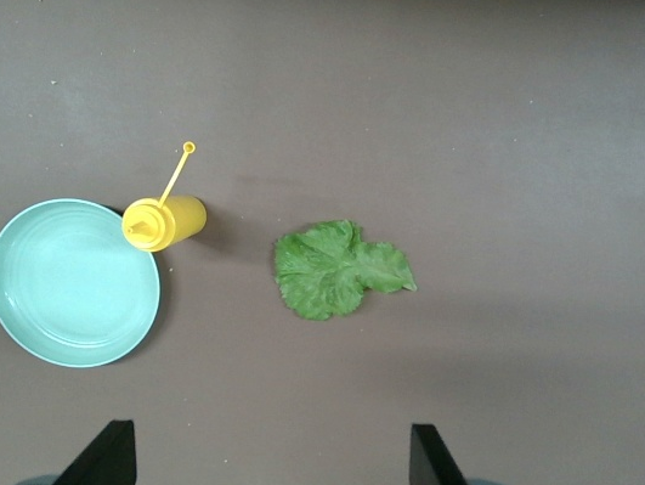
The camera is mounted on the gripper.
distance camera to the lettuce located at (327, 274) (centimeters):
55.5
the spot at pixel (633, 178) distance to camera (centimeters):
56.3
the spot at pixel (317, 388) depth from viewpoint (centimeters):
57.9
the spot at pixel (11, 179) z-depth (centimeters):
53.7
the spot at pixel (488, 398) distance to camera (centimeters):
58.8
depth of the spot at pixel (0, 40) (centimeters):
51.9
